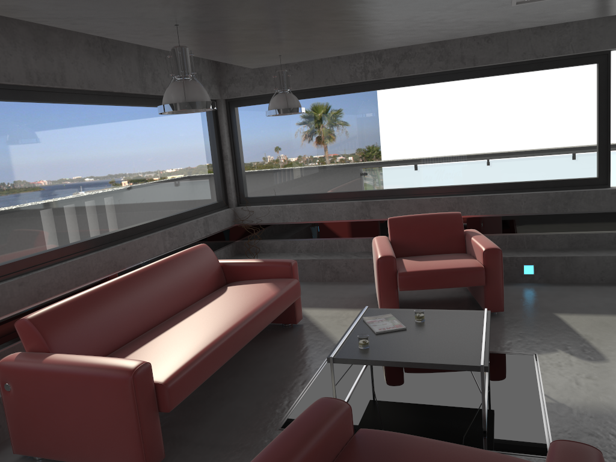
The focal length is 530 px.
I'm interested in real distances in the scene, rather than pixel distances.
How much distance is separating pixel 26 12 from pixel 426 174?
16.1 feet

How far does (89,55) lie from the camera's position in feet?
16.2

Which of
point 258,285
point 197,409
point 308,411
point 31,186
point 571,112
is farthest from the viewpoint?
point 571,112

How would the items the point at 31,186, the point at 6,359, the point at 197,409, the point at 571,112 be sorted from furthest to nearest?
the point at 571,112 > the point at 31,186 > the point at 197,409 > the point at 6,359

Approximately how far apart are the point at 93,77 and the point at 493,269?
4.15m

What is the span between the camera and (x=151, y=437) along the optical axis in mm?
3040

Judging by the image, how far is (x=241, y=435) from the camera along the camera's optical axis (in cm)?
342

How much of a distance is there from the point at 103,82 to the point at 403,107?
138 inches

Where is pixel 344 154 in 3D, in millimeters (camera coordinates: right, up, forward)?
(487, 1010, 7028)

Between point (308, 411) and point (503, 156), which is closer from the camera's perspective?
point (308, 411)

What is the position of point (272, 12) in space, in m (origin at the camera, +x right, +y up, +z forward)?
(-0.23, 1.40, 3.42)

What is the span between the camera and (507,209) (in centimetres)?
631

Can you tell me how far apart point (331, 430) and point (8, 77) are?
3.67 metres

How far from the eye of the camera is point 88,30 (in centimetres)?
345

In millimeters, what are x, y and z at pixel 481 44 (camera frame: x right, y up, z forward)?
(1973, 2116, 6064)

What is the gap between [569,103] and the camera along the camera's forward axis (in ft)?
19.9

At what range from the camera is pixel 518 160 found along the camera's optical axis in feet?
20.8

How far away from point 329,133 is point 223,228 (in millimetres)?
1907

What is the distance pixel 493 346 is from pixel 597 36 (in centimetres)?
363

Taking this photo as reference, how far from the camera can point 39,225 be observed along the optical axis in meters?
4.53

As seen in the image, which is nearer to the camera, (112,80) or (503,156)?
(112,80)

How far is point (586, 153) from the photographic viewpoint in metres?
6.09

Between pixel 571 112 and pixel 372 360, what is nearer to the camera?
pixel 372 360
